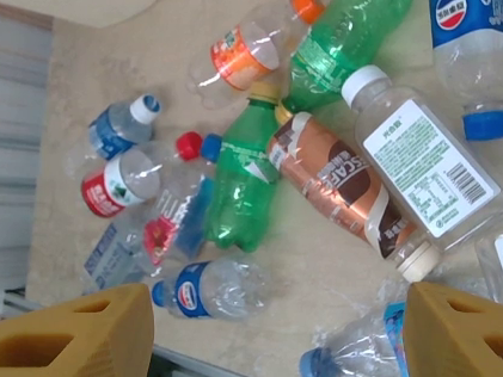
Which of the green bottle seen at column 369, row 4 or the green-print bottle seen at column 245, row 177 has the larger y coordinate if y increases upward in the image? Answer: the green bottle
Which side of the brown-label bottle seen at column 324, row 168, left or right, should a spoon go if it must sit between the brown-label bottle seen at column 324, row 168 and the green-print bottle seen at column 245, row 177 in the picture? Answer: left
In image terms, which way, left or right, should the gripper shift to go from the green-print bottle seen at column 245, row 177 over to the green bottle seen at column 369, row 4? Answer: right
